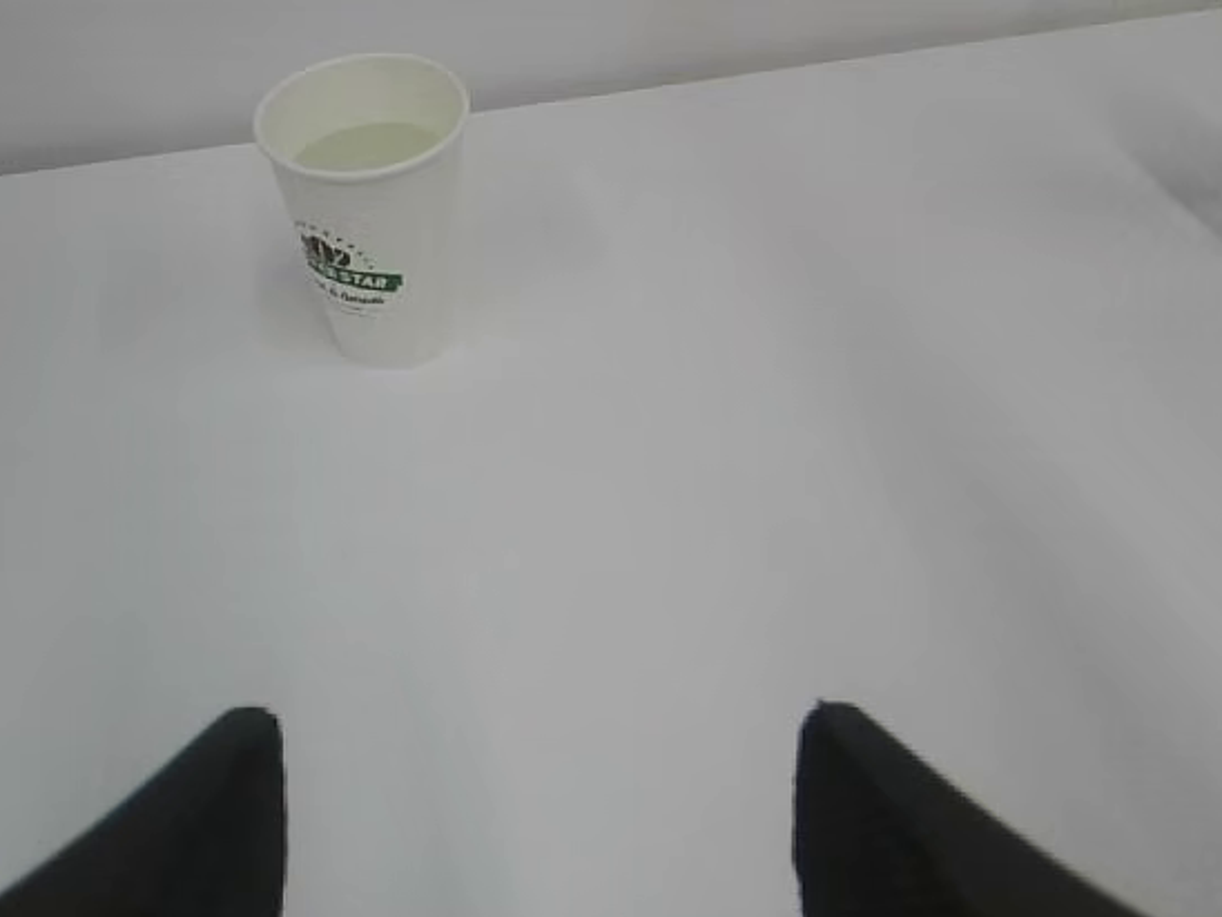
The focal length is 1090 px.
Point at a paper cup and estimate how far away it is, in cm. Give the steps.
Pixel: (369, 204)
Edge pixels: (362, 54), (362, 362)
Apparent size = 362 - 54 = 308 px
Physical size ~ 13.2 cm
Distance = focal length * physical size / apparent size = 1090 * 13.2 / 308 = 46.7 cm
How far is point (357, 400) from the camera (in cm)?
49.8
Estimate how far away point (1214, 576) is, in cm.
42.4
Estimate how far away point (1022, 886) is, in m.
0.08
